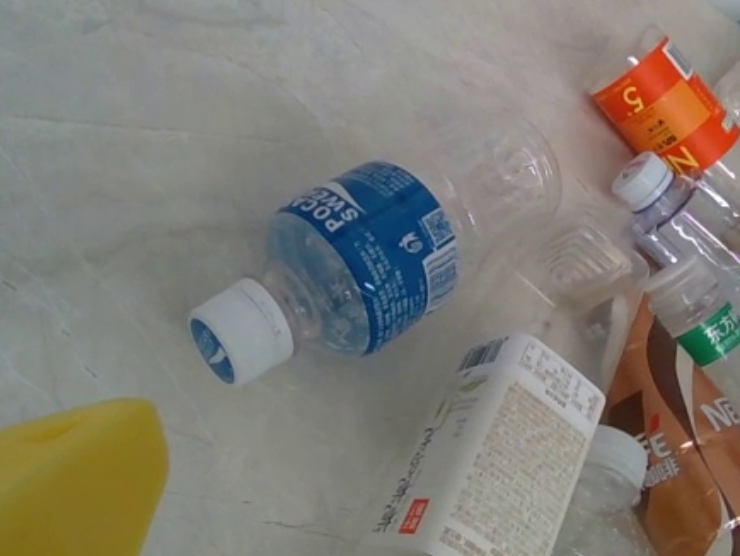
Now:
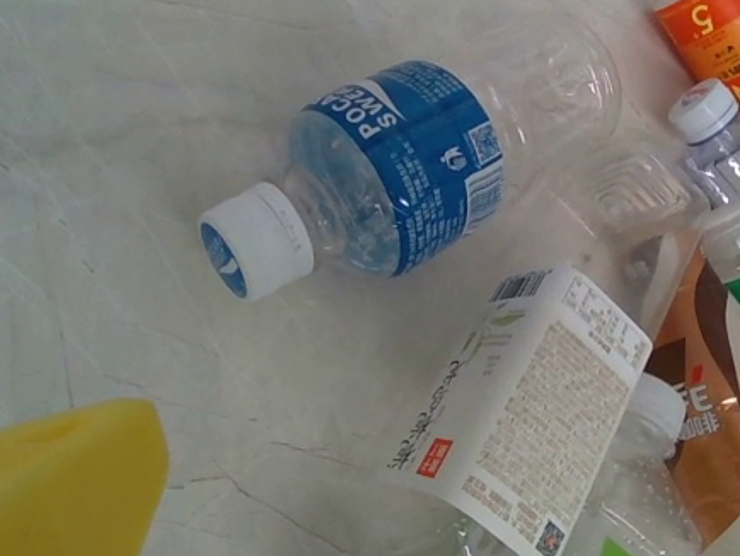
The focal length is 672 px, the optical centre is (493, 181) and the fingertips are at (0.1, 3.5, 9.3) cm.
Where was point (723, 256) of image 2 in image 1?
[671, 312]
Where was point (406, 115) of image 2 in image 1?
[366, 208]
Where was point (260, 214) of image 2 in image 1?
[243, 306]
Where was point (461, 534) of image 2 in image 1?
out of view
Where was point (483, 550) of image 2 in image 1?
out of view
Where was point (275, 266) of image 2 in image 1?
[259, 352]
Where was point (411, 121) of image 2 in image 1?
[371, 214]
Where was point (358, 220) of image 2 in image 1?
[334, 308]
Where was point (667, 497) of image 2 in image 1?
[633, 538]
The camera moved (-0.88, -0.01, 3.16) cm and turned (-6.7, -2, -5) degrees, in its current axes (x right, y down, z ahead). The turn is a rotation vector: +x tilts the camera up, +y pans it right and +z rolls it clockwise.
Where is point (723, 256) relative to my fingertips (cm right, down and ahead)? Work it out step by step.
Match in image 1: (671, 312)
Lens distortion: small
Without the rotation = (671, 312) rotated by (6.7, 2, 5) degrees = (684, 249)
Disparity in x = 684 - 723 = -39 px
Pixels from centre = 684 - 493 = 191 px
Depth = (focal length * move right - pixels from centre * move ahead) / disparity = (672 * (-0.88) - 191 * 3.16) / (-39) = (-591.36 - 603.56) / (-39) = -1194.92 / (-39) = 30.6 cm
Right of the camera = (x - centre x) * depth / focal length = (723 - 493) * 30.6 / 672 = 10.5 cm
Down from the camera = (y - centre y) * depth / focal length = (256 - 181) * 30.6 / 672 = 3.4 cm
From the fingertips = (right, down, depth) - fingertips = (10.5, 3.4, 30.6) - (0.1, 3.5, 9.3) = (10.4, -0.1, 21.3) cm
Between the fingers? no
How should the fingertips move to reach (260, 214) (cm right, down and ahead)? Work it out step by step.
Match in image 1: (243, 306)
Lens distortion: small
Without the rotation = (243, 306) rotated by (6.7, 2, 5) degrees = (266, 205)
Disparity in y = 205 - 214 = -9 px, too small to triangulate
Estimated depth ~ 18.7 cm
Right of the camera = (x - centre x) * depth / focal length = (260 - 493) * 18.7 / 672 = -6.5 cm
Down from the camera = (y - centre y) * depth / focal length = (214 - 181) * 18.7 / 672 = 0.9 cm
From the fingertips = (right, down, depth) - fingertips = (-6.5, 0.9, 18.7) - (0.1, 3.5, 9.3) = (-6.6, -2.6, 9.4) cm
Between the fingers? no
